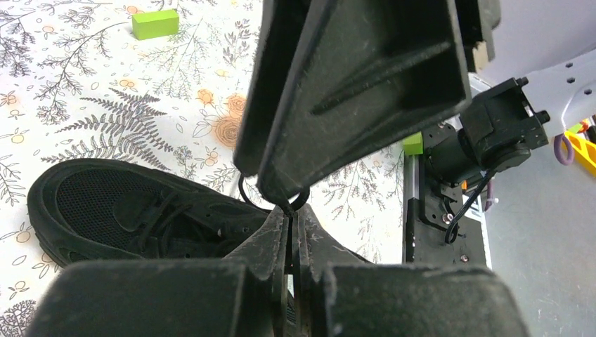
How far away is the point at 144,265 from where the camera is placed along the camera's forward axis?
0.033 m

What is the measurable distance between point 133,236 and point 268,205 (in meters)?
0.145

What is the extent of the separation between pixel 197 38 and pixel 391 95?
0.355 meters

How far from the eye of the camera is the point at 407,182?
421 mm

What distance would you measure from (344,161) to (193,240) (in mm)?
132

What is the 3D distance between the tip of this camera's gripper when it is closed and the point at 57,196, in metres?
0.163

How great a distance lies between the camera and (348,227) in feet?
1.141

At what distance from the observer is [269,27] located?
4.72 inches

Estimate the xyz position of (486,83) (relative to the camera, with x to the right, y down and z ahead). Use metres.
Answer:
(0.409, -0.194, 0.654)

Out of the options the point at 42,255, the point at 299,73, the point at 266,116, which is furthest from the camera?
the point at 42,255

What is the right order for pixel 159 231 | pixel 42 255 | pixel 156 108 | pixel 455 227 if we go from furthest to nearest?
pixel 455 227 → pixel 156 108 → pixel 42 255 → pixel 159 231

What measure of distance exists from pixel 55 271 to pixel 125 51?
0.239m

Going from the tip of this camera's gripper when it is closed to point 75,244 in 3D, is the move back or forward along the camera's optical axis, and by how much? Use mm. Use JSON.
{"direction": "forward", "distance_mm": 43}

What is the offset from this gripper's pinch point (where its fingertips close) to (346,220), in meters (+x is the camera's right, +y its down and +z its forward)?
(0.056, 0.037, 0.202)

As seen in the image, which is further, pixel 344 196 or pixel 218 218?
pixel 344 196

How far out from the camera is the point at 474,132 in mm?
352

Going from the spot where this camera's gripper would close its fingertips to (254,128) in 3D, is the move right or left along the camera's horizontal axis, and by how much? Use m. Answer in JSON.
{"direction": "left", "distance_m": 0.018}

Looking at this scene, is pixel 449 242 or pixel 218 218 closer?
pixel 218 218

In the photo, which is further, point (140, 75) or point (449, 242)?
point (449, 242)

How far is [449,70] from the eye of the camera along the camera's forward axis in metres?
0.099

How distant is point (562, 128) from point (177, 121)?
40.3cm

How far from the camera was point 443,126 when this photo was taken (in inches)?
19.22

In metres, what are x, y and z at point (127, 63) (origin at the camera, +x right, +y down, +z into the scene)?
(-0.191, -0.120, 0.332)

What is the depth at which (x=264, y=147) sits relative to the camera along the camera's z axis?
13.6 centimetres

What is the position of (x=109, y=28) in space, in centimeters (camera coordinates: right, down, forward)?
(-21.8, -16.5, 34.3)

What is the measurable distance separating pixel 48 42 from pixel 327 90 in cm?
35.6

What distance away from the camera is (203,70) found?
369mm
